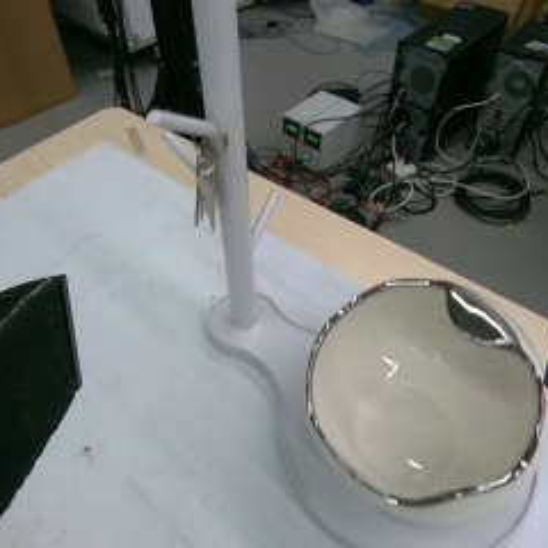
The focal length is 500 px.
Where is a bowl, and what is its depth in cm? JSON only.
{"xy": [423, 387], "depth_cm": 32.8}
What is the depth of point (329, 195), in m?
1.542
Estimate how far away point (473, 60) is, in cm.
150.5
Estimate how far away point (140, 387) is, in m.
0.376
